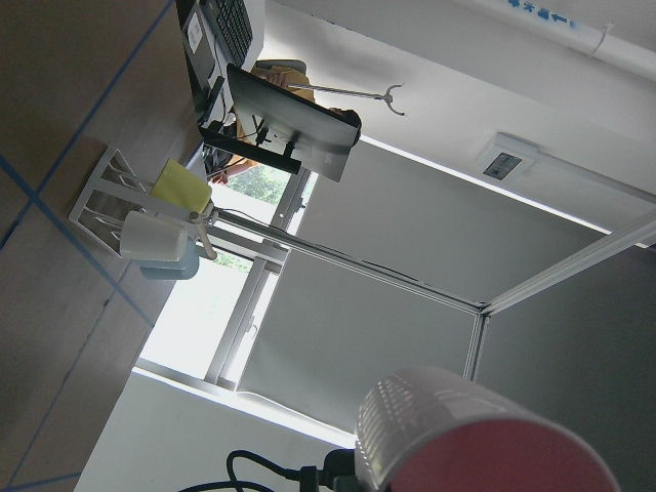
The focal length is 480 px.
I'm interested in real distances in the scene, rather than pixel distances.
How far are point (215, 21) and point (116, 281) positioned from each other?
69.4 cm

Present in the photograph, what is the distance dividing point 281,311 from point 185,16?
1868 millimetres

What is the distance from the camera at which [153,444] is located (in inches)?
90.15

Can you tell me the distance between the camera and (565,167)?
2634 millimetres

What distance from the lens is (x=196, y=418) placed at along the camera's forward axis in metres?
2.342

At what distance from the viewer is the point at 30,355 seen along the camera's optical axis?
733 mm

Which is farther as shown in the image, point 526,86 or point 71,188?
point 526,86

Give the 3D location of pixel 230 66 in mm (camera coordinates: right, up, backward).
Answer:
(-215, 399, -1041)

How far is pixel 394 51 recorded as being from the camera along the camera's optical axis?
7.609ft

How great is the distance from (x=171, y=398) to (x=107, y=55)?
2.041 meters

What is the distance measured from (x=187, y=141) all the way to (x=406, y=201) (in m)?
2.028

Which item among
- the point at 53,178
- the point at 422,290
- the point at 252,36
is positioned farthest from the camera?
the point at 252,36

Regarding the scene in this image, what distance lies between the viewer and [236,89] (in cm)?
111.2

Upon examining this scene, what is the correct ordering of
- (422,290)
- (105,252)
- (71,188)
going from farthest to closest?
(422,290), (105,252), (71,188)

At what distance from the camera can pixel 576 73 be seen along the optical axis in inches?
92.68

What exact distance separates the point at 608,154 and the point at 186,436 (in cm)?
256.7

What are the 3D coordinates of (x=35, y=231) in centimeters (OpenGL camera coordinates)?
(-39.0, 2.3, -63.2)

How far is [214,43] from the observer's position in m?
1.283

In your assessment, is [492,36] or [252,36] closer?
[252,36]

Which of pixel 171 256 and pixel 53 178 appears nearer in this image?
pixel 53 178

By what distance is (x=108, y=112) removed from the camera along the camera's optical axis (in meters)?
0.702

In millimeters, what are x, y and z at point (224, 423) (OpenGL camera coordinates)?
(-510, -863, -2347)

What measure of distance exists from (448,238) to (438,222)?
0.368 ft
